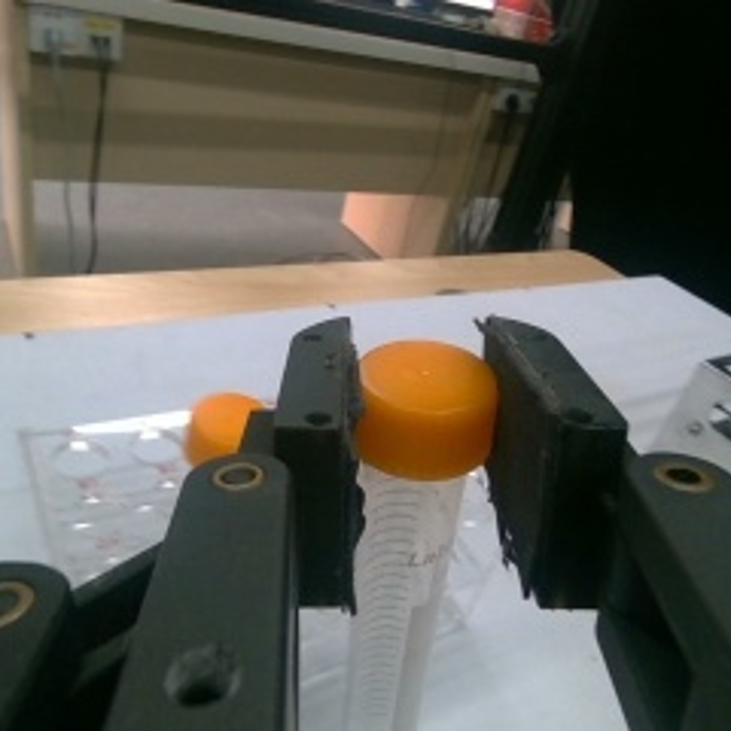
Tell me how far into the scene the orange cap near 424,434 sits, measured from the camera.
9.5 cm
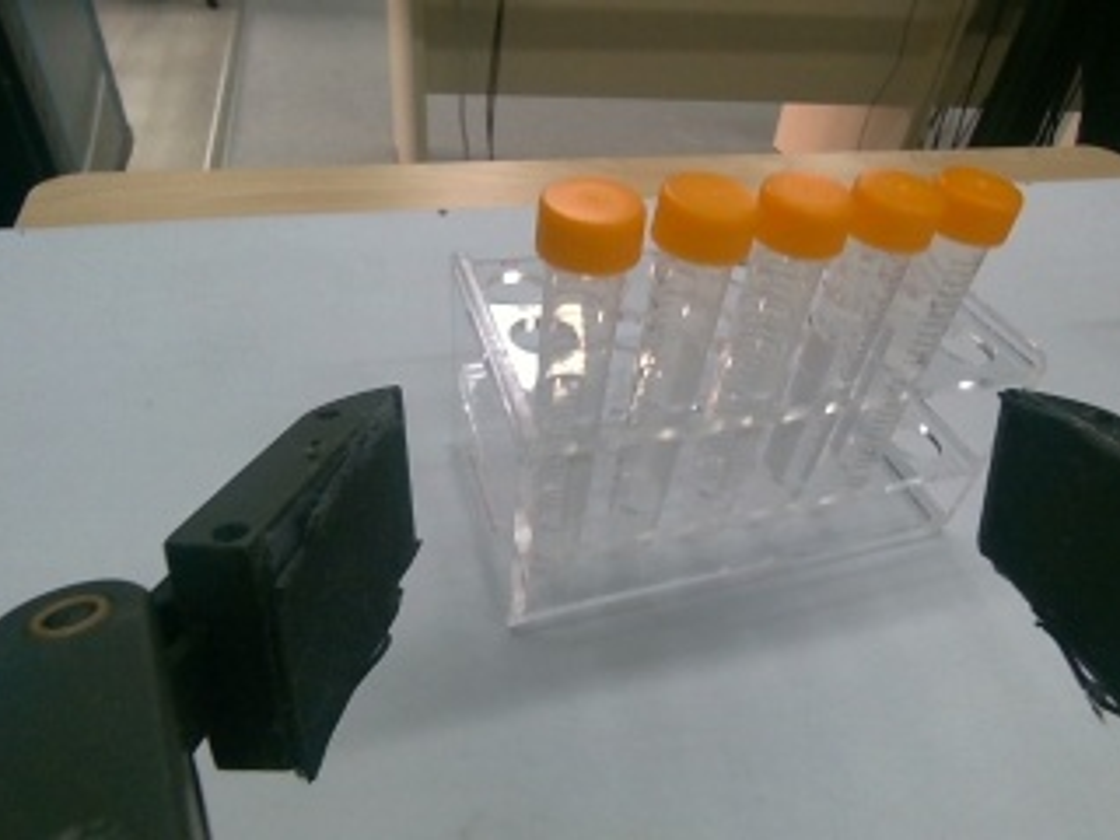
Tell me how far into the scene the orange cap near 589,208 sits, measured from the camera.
14.3 cm
